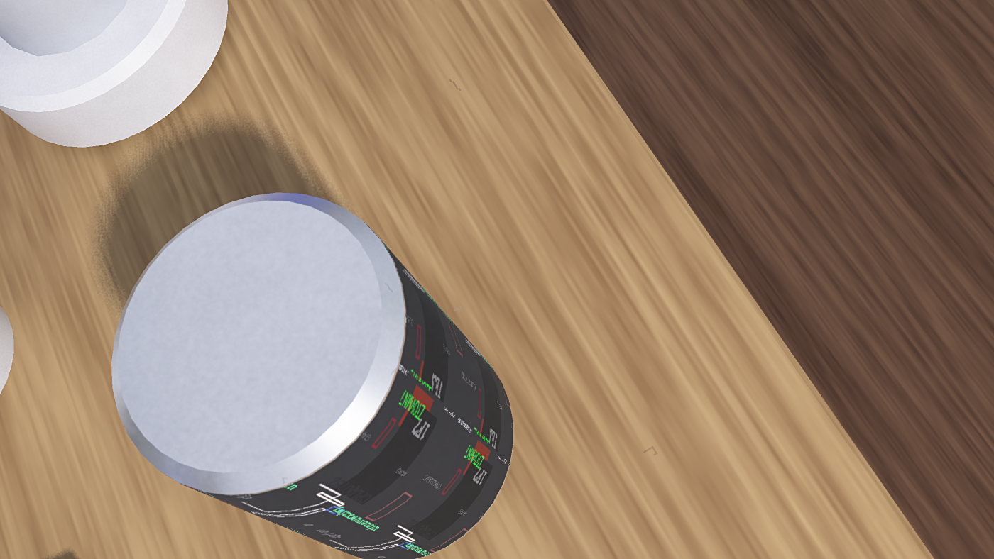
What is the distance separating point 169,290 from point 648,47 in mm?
909

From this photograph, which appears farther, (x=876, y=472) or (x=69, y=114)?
(x=876, y=472)

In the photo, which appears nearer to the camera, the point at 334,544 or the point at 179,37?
the point at 334,544

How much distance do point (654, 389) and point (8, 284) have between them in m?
0.24

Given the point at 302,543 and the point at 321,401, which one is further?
the point at 302,543

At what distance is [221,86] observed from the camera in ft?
1.44

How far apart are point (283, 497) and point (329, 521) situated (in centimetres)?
2.9

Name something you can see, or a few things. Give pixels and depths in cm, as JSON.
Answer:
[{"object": "can", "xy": [310, 381], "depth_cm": 26.1}]

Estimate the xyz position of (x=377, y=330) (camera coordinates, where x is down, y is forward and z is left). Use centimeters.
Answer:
(1.1, 26.2, 2.7)

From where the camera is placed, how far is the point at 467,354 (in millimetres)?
319

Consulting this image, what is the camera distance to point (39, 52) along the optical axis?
419 millimetres

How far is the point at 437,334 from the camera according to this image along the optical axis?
0.29 metres

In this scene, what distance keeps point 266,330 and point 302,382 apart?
0.64 inches

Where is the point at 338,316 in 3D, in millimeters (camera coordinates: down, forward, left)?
(8, 265, 36)

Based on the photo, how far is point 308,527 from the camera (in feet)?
0.98

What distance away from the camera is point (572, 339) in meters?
0.37

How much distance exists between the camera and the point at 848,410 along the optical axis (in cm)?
95.8

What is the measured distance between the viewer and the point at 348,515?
0.29 meters
